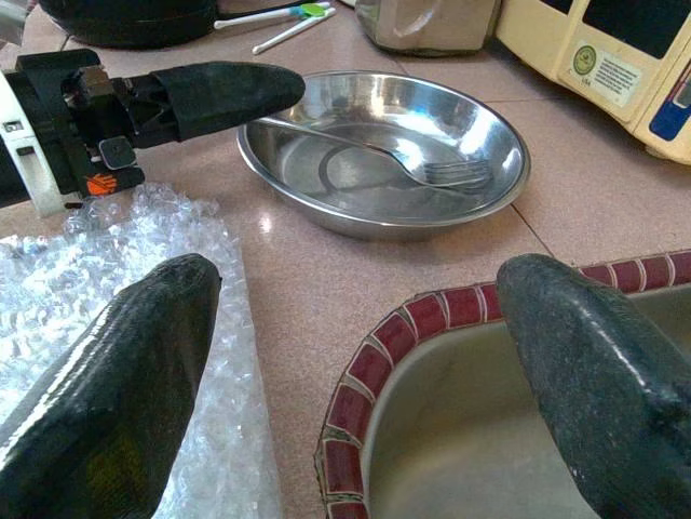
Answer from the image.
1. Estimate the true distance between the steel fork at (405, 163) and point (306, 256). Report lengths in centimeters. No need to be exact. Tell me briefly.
approx 10 cm
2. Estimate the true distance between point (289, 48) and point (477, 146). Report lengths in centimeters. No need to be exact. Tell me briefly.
approx 23 cm
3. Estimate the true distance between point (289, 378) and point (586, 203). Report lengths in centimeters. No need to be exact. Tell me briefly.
approx 21 cm
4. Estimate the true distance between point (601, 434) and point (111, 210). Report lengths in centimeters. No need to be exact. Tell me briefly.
approx 19 cm
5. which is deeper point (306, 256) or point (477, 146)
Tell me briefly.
The more distant is point (477, 146).
